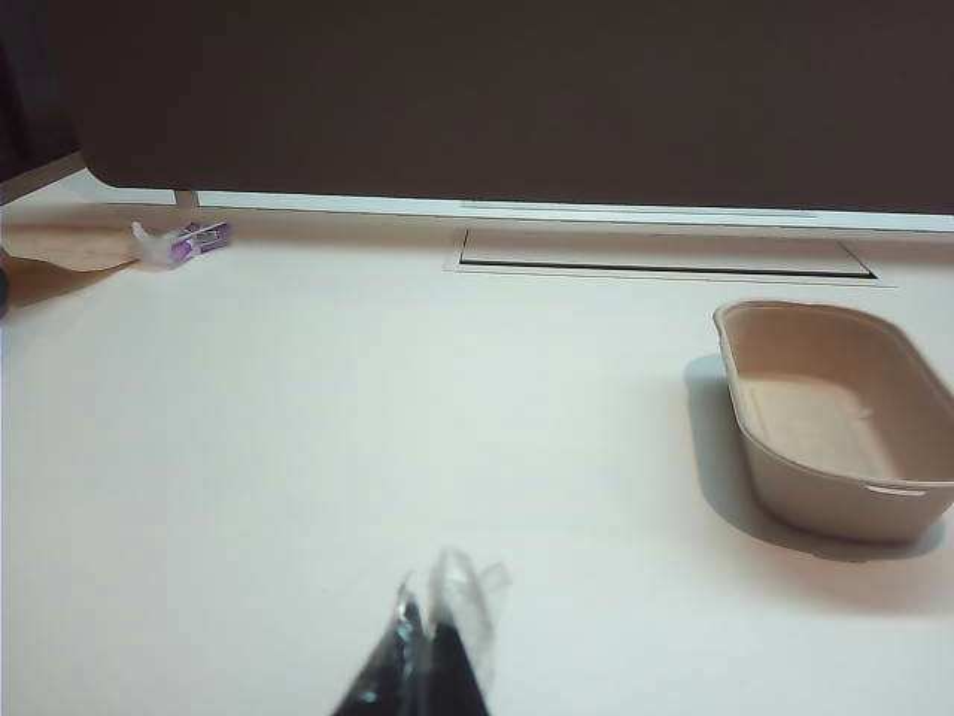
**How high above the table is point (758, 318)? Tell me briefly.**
Measured up from the table, point (758, 318) is at 0.04 meters.

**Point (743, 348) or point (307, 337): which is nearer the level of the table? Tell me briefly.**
The one that's lower is point (307, 337).

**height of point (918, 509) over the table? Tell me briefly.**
Point (918, 509) is 0.03 meters above the table.

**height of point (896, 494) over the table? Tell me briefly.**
Measured up from the table, point (896, 494) is at 0.05 meters.

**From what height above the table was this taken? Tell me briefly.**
The lens's height over the table is 0.24 meters.

